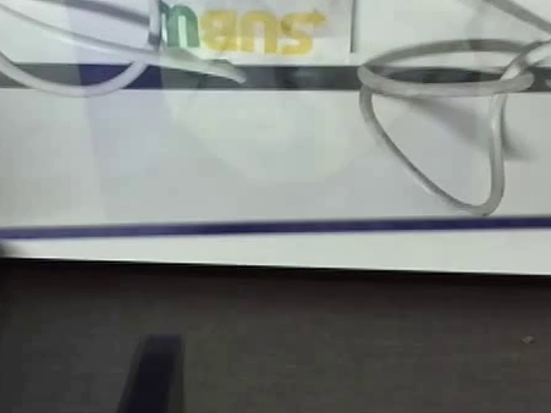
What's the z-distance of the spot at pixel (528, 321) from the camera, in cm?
68.0 cm.

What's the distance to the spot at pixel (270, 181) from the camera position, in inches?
25.8 in.

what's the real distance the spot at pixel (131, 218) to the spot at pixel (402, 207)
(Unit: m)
0.207 m.

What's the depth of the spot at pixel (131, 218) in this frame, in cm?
69.1 cm.

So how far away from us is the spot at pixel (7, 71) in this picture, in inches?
24.4 in.

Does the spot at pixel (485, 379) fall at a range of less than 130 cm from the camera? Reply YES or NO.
YES.

